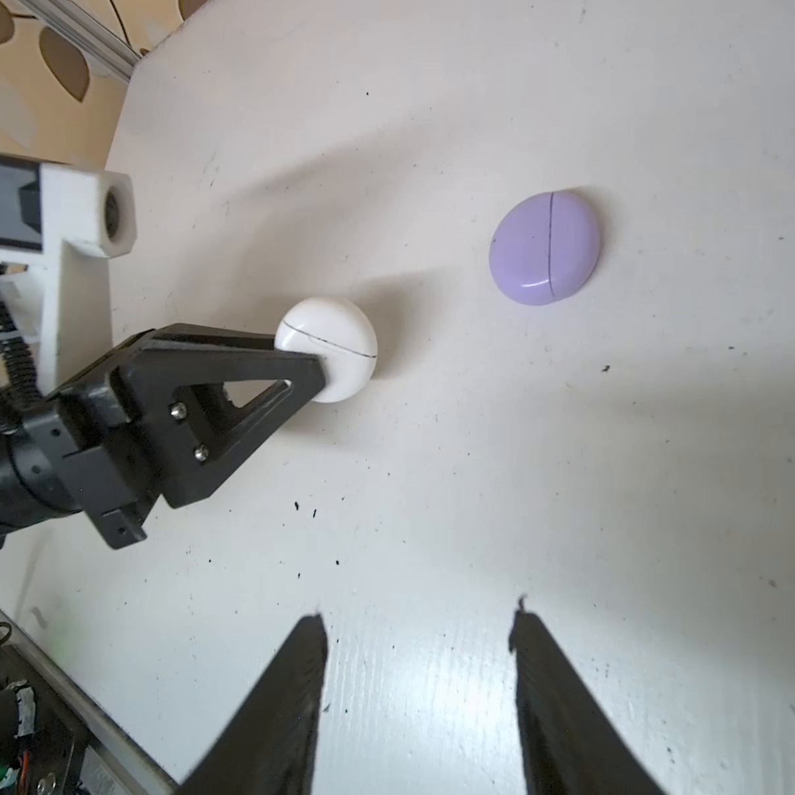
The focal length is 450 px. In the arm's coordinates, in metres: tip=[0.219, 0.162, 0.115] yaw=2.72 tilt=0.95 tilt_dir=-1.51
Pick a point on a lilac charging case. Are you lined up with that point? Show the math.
Lilac charging case: pixel (544, 250)
Where the gripper would land if lowered straight down: (556, 597)
Error right in the picture ≈ 0.017 m, ignoring height (the point only appears left of the landing spot because of the viewpoint)
Error up in the picture ≈ 0.131 m
Picture right, in the arm's axes = (cos(yaw), sin(yaw)) = (cos(2.72), sin(2.72)) = (-0.912, 0.409)
Picture up, in the arm's axes = (-sin(yaw), cos(yaw)) = (-0.409, -0.912)
Move = error right × picture right + error up × picture up = 0.017 × (-0.912, 0.409) + 0.131 × (-0.409, -0.912) = (-0.069, -0.113) m
Goal = tip + move = (0.219, 0.162) + (-0.069, -0.113) = (0.150, 0.049) m
Length of the move = √((-0.069)² + (-0.113)²) = 0.132 m
Lined up (within 0.02 m)? 0.132 ≥ 0.02, so no
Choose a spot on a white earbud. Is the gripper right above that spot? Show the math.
White earbud: pixel (323, 326)
Where the gripper would land if lowered straight down: (556, 597)
Error right in the picture ≈ -0.080 m
Error up in the picture ≈ 0.111 m
Picture right, in the arm's axes = (cos(yaw), sin(yaw)) = (cos(2.72), sin(2.72)) = (-0.912, 0.409)
Picture up, in the arm's axes = (-sin(yaw), cos(yaw)) = (-0.409, -0.912)
Move = error right × picture right + error up × picture up = -0.080 × (-0.912, 0.409) + 0.111 × (-0.409, -0.912) = (0.028, -0.134) m
Goal = tip + move = (0.219, 0.162) + (0.028, -0.134) = (0.247, 0.028) m
Length of the move = √(0.028² + (-0.134)²) = 0.137 m
Lined up (within 0.02 m)? 0.137 ≥ 0.02, so no
